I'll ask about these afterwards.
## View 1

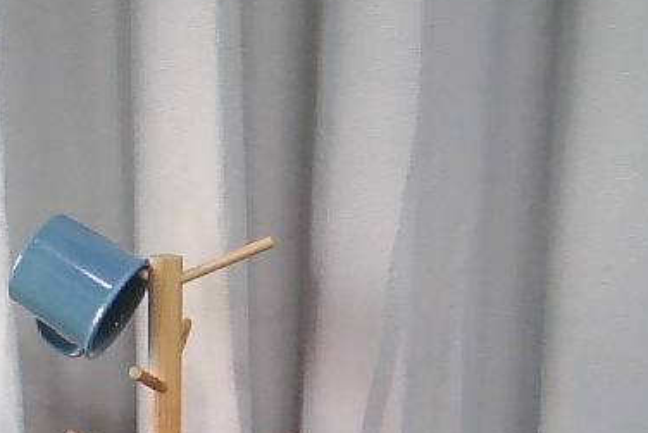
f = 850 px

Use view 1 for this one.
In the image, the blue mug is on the left.
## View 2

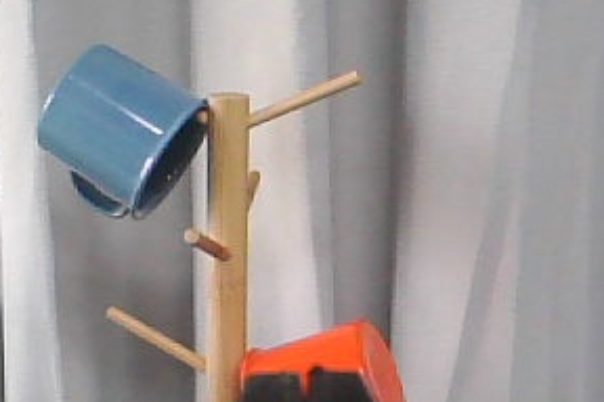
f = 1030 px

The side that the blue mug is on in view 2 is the left.
